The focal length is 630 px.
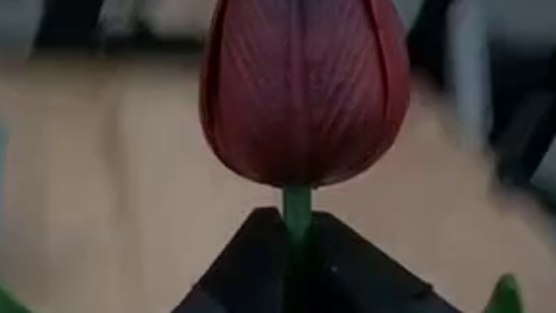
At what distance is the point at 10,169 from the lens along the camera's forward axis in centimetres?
41.0

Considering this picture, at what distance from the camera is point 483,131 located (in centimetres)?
59.3

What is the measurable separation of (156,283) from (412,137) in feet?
0.934

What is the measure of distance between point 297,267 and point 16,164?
363 millimetres

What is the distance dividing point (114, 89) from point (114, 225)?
0.159m

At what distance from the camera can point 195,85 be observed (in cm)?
54.1

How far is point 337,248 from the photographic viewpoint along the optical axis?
8.9 centimetres

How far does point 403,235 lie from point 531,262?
3.79 inches

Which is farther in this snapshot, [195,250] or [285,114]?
[195,250]

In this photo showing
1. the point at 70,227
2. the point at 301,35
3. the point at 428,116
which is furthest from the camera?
the point at 428,116

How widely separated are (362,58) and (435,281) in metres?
0.353

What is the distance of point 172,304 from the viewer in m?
0.354

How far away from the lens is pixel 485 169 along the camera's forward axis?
542mm

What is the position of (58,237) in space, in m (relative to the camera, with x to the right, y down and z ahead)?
(-0.133, 0.049, 0.373)

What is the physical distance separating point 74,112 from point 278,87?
1.355ft

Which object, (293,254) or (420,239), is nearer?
(293,254)

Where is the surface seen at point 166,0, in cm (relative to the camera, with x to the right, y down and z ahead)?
(-11.4, -15.9, 62.3)

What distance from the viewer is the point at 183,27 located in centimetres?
58.4

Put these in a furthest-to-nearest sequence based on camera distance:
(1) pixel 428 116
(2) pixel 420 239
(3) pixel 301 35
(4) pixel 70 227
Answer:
(1) pixel 428 116
(2) pixel 420 239
(4) pixel 70 227
(3) pixel 301 35

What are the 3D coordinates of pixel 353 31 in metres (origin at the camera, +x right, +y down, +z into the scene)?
(0.011, -0.019, 0.092)

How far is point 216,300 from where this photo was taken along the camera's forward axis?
0.235 ft

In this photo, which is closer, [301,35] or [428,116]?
[301,35]

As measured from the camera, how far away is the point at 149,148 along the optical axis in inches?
18.11
